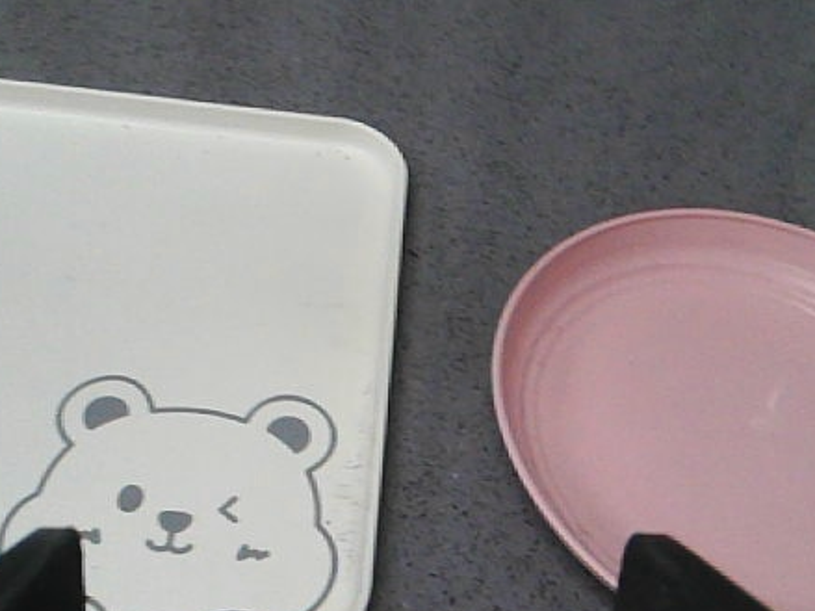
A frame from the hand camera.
Would turning the camera to the right make the pink plate near (x=719, y=379) drift toward the edge of the frame?
Options: yes | no

no

Which way should the camera pan to push the tray near (x=95, y=312) further from the centre of the view, right or left?
Options: left | right

right

